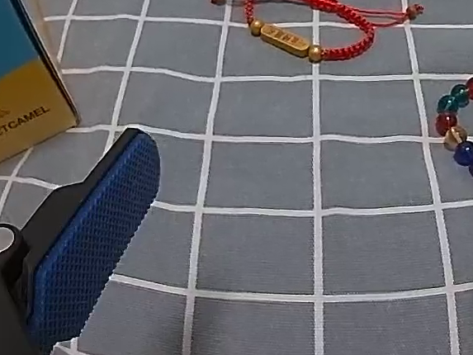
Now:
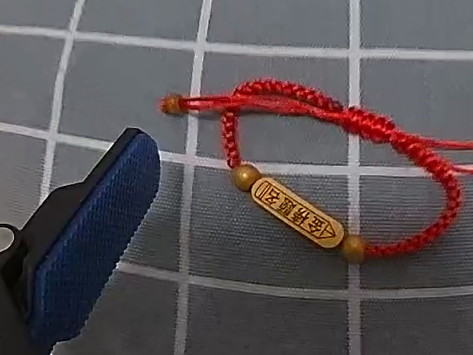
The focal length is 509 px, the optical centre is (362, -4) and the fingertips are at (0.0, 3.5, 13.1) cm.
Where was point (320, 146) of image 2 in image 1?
[298, 14]
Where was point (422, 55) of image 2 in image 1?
out of view
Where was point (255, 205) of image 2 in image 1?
[261, 37]
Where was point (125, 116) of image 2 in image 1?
[189, 6]
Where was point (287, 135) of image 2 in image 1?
[279, 11]
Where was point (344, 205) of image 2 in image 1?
[310, 37]
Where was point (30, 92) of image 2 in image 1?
out of view
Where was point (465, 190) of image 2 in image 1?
[377, 32]
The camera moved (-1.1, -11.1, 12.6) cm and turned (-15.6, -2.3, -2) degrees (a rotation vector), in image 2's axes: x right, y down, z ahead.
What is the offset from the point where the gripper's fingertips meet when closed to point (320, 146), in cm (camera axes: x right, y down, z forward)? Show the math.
Same point in image 1: (298, 14)
Lens distortion: small
Without the rotation = (298, 14) rotated by (15.6, 2.3, 2) degrees = (319, -129)
Disparity in y = -129 − 146 = -275 px
Pixels from centre = -129 − (-4) = -125 px
Depth = (focal length × move down − pixels from centre × move ahead) ÷ disparity = (509 × (-11.1) − (-125) × 12.6) ÷ (-275) = (-5649.9 − (-1575)) ÷ (-275) = -4074.9 ÷ (-275) = 14.8 cm
Right of the camera = (x − centre x) × depth ÷ focal length = (320 − 362) × 14.8 ÷ 509 = -1.2 cm
Down from the camera = (y − centre y) × depth ÷ focal length = (146 − (-4)) × 14.8 ÷ 509 = 4.4 cm
Offset = (right, down, depth) − fingertips = (-1.2, 4.4, 14.8) − (0.0, 3.5, 13.1) = (-1.2, 0.9, 1.7) cm
Would closing now pinch that exact spot? maybe
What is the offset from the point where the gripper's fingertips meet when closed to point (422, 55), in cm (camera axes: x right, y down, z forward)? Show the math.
Same point in image 1: out of view, so can't triangulate
Depth ≈ 16.2 cm
Right of the camera = (x − centre x) × depth ÷ focal length = (422 − 362) × 16.2 ÷ 509 = 1.9 cm
Down from the camera = (y − centre y) × depth ÷ focal length = (55 − (-4)) × 16.2 ÷ 509 = 1.9 cm
Offset = (right, down, depth) − fingertips = (1.9, 1.9, 16.2) − (0.0, 3.5, 13.1) = (1.9, -1.6, 3.1) cm
Would closing now pinch that exact spot? no
